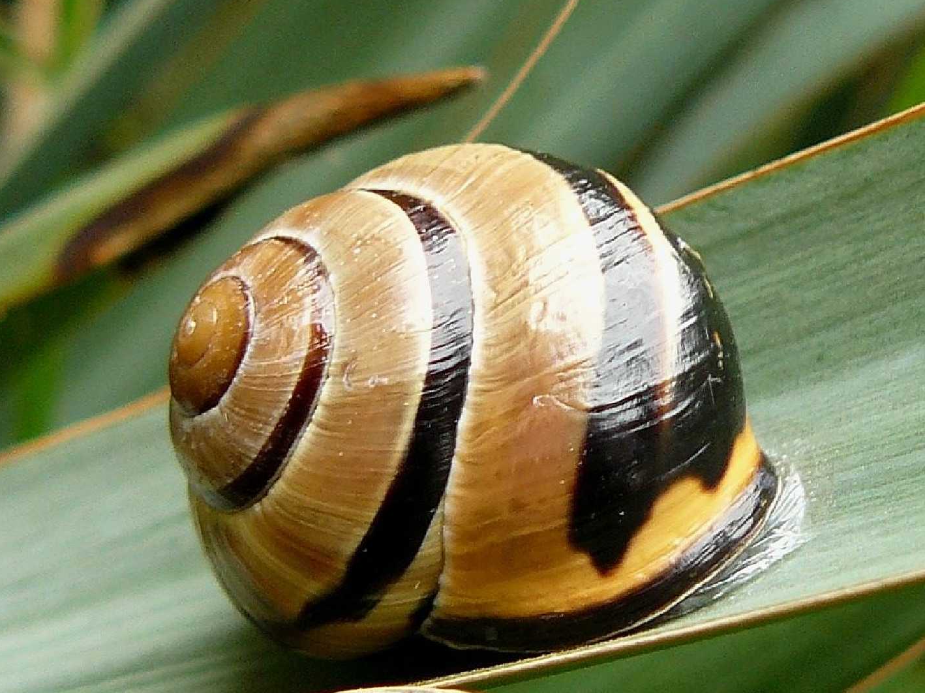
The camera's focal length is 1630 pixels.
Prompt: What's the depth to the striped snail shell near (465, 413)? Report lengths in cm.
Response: Around 5.4 cm.

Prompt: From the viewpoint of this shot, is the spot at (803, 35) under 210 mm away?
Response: yep

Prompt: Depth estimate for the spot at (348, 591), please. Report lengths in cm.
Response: Somewhere near 5.4 cm.

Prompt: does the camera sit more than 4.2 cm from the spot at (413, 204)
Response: yep

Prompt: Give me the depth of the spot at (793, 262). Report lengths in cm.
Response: Somewhere near 5.5 cm.

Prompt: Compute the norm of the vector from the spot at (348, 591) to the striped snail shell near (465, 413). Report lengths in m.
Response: Roughly 0.007 m.

